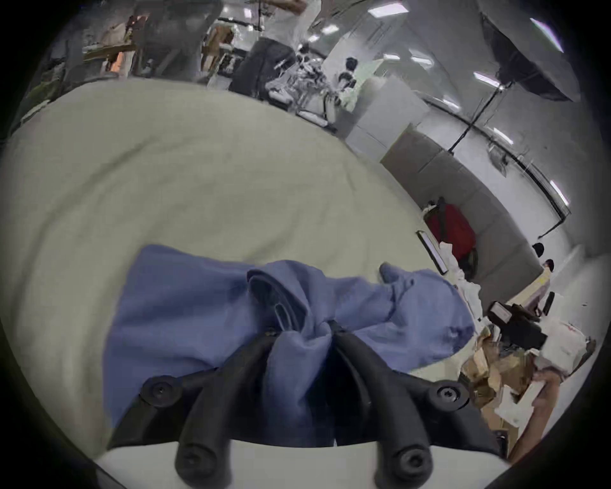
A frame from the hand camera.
Input: Depth of the point at column 374, row 142 from the viewer? [cm] Number only.
Output: 280.6
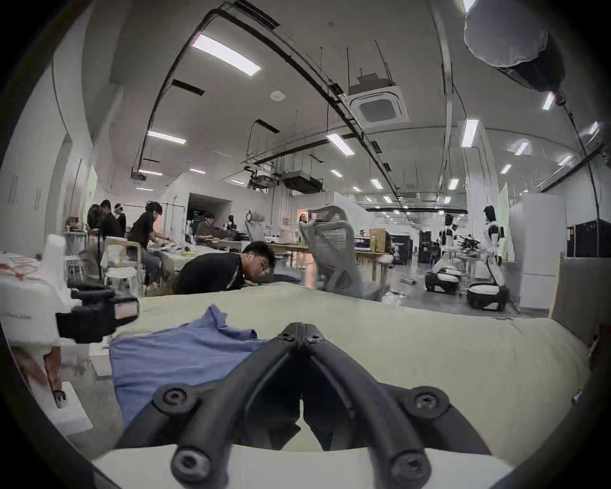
Input: Depth of the point at column 315, row 299 from the viewer? [cm] Number only.
Output: 103.1
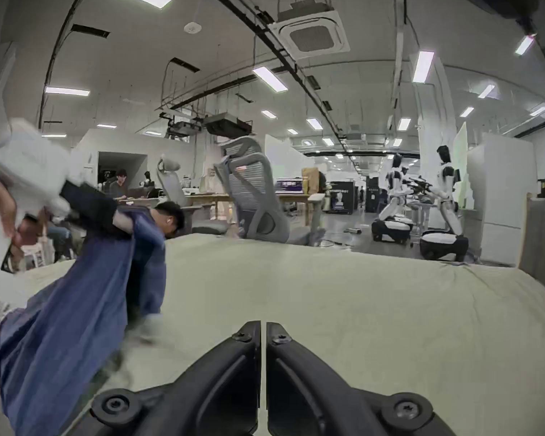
Input: Depth of the point at column 244, row 303 from the viewer? [cm] Number only.
Output: 45.5
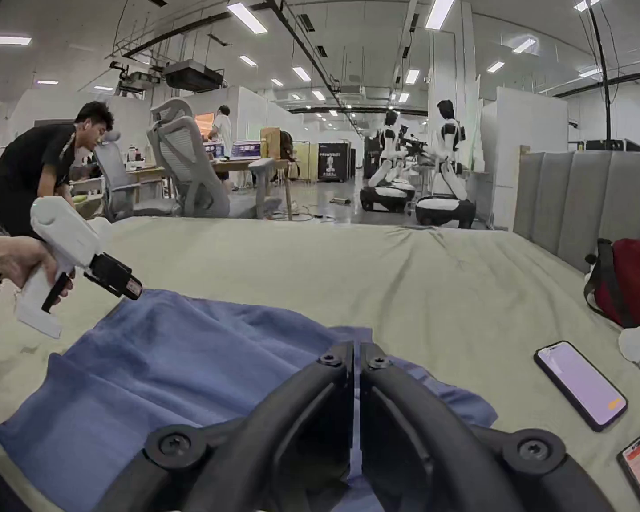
Input: Depth of the point at column 551, row 366 from the viewer? [cm] Number only.
Output: 22.0
